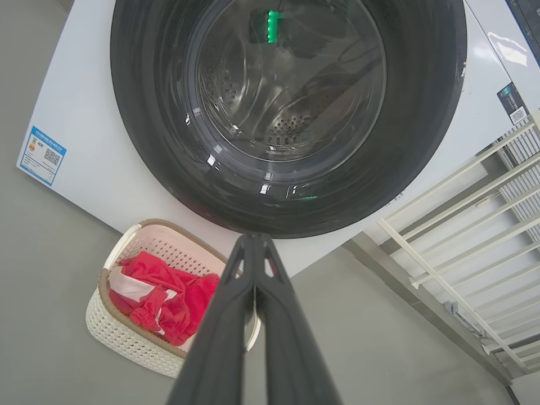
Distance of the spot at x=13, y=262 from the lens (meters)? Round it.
Roughly 0.41 meters from the viewpoint.
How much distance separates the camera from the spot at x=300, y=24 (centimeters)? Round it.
That's 38 centimeters.
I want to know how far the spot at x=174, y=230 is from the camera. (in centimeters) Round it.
It's roughly 54 centimeters from the lens.
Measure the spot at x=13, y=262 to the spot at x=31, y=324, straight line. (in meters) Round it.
It comes to 0.11 meters.
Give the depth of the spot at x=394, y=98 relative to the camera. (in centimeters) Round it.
39 centimeters or so.
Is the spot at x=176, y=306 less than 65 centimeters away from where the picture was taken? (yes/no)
Yes.
